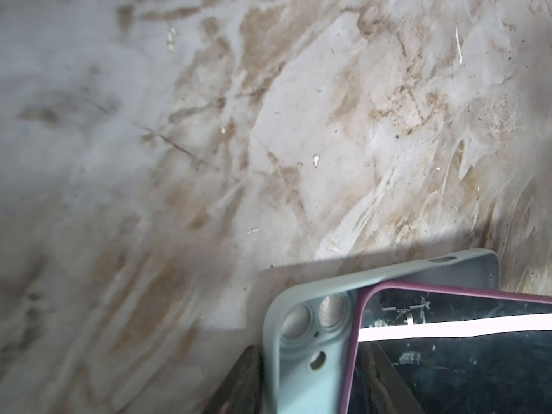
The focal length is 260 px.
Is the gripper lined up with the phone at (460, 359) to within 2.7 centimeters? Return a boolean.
False

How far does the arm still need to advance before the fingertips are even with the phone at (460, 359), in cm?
Approximately 1.3 centimeters.

